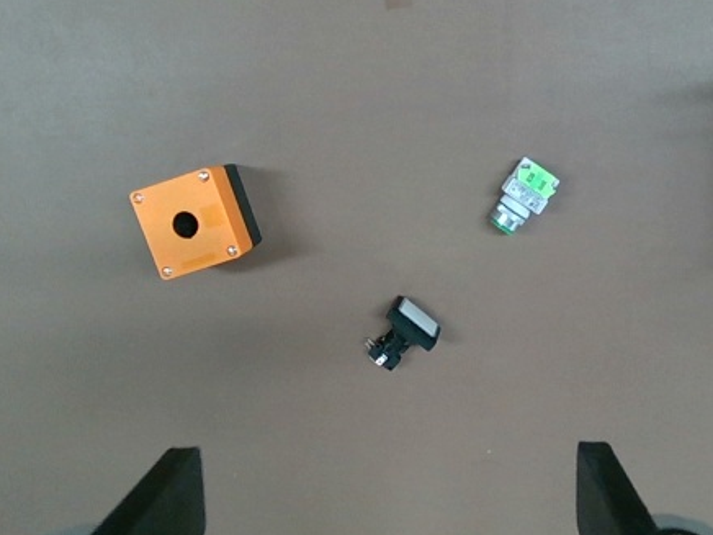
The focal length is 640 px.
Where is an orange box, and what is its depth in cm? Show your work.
Pixel: (197, 221)
Endpoints: (146, 237), (247, 204)
Apparent size = √((247 - 146)² + (237 - 204)²) = 106 px
Physical size ≈ 8.5 cm
Distance from the camera = focal length × physical size / apparent size = 640 × 8.5 / 106 = 51.3 cm
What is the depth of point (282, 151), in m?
0.566
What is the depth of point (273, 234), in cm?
57.9
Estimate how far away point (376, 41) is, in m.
0.550
